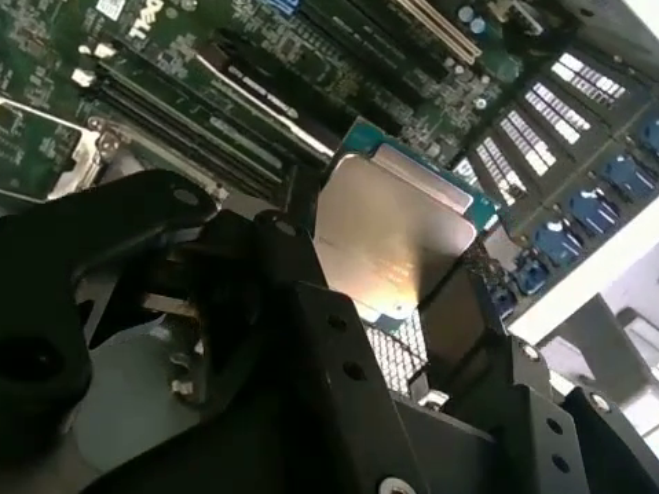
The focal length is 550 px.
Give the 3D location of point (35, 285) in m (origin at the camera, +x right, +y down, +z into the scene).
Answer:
(-0.038, 0.005, 0.073)

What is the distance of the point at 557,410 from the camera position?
93 mm

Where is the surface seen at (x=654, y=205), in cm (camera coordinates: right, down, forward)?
(12.1, -1.6, 19.5)

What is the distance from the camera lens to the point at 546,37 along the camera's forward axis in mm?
257

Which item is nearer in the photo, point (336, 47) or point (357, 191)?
point (357, 191)

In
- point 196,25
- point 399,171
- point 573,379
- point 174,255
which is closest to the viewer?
point 174,255

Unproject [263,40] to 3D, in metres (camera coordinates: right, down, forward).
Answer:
(-0.037, -0.117, 0.312)

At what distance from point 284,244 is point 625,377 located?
27.7 centimetres

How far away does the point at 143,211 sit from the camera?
0.10m

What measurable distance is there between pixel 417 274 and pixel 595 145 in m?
0.14

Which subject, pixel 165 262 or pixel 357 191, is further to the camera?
pixel 357 191

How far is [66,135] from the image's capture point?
344 mm

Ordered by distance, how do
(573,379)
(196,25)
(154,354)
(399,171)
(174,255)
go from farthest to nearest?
1. (573,379)
2. (154,354)
3. (196,25)
4. (399,171)
5. (174,255)

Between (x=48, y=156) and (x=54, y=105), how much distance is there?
0.112ft

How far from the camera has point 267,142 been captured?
13.48 inches

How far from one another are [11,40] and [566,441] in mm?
349

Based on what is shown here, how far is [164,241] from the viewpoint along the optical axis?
98 mm

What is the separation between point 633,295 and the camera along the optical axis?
0.42 m

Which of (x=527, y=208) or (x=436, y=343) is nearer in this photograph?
(x=436, y=343)

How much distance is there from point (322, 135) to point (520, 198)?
0.10 meters

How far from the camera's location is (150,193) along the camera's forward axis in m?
0.10

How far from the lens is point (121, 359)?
384 mm

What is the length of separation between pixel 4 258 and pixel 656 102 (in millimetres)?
235
